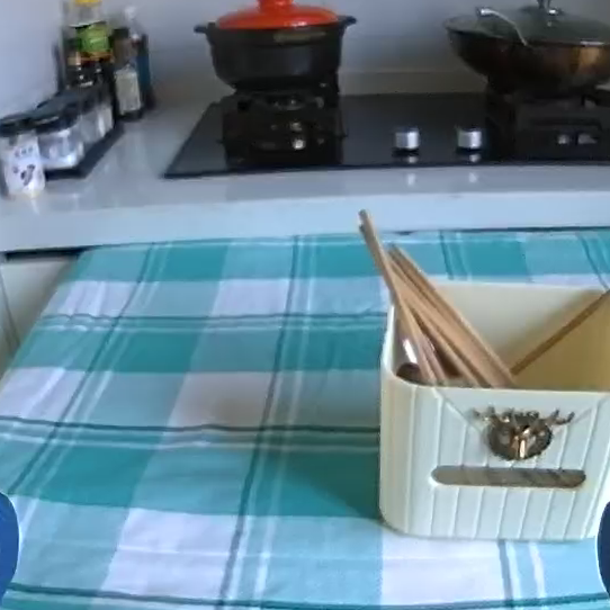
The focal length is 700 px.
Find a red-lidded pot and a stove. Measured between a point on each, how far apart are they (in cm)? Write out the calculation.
Red-lidded pot: pixel (281, 42), depth ~ 96.5 cm
Stove: pixel (294, 128), depth ~ 102.7 cm
Difference in the image plane ~ 11.9 cm
Depth difference = 102.7 - 96.5 = 6.2 cm
Total distance = sqrt(difference in the image plane**2 + depth difference**2) = sqrt(11.9**2 + 6.2**2) = 13.4 cm
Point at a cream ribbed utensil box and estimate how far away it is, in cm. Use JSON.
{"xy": [531, 464], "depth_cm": 39.1}
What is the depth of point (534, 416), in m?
0.37
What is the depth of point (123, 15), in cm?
120.7
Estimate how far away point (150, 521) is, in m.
0.46
